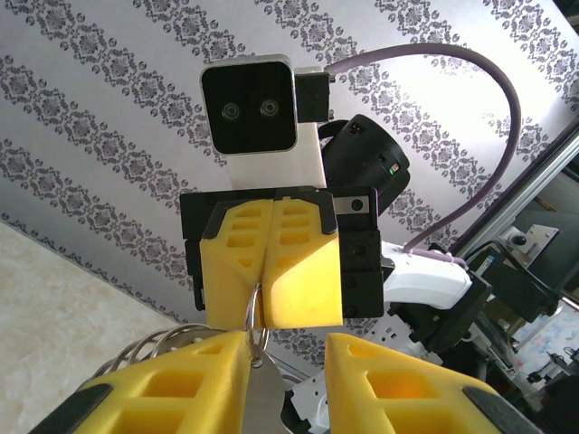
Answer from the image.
As far as I can tell, point (90, 159) is 26.6 in from the camera.
From the lens, point (295, 54) is about 25.4 in away.
When point (345, 181) and point (405, 259) are compared by camera distance, the farther is point (405, 259).
The vector from point (519, 62) to point (547, 382) has a length of 140.7 in.
